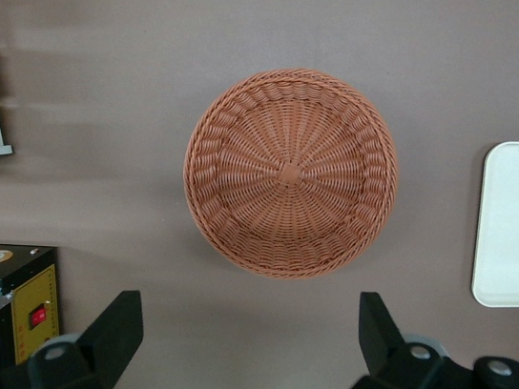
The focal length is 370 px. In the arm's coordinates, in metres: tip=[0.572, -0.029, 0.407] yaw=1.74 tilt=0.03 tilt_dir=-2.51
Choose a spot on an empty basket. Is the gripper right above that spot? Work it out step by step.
Empty basket: at (290, 172)
Going straight down, the gripper lands at: (274, 176)
Offset right in the picture ≈ 0.023 m
Offset up in the picture ≈ 0.006 m
Picture right, in the arm's axes = (cos(yaw), sin(yaw)) = (cos(1.74), sin(1.74)) = (-0.168, 0.986)
Picture up, in the arm's axes = (-sin(yaw), cos(yaw)) = (-0.986, -0.168)
Move = offset right × picture right + offset up × picture up = 0.023 × (-0.168, 0.986) + 0.006 × (-0.986, -0.168) = (-0.010, 0.022) m
Goal = tip + move = (0.572, -0.029) + (-0.010, 0.022) = (0.562, -0.007) m
Length of the move = √((-0.010)² + 0.022²) = 0.024 m
Lined up (within 0.02 m)? 0.024 ≥ 0.02, so no
